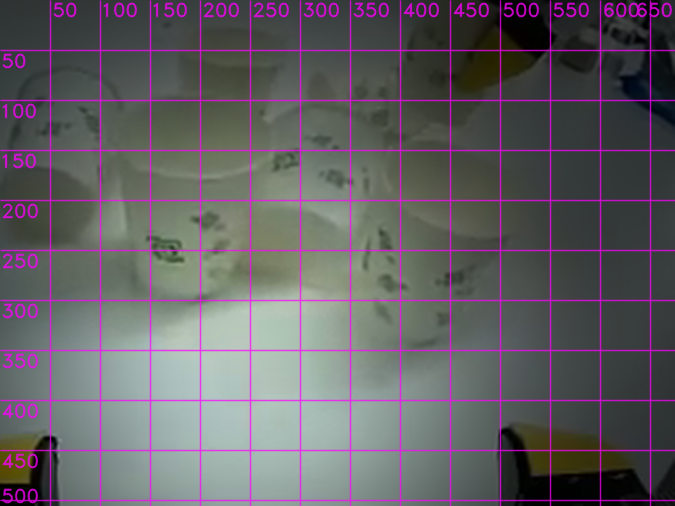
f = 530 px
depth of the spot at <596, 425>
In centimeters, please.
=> About 24.8 centimetres.
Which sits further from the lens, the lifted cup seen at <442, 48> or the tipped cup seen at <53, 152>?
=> The lifted cup.
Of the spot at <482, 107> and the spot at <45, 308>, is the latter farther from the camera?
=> No.
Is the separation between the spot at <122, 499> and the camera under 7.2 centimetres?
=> No.
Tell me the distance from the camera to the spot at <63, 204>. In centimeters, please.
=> About 24.5 centimetres.
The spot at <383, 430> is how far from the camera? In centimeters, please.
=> About 22.4 centimetres.
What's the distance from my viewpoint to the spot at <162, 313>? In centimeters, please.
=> About 24.4 centimetres.
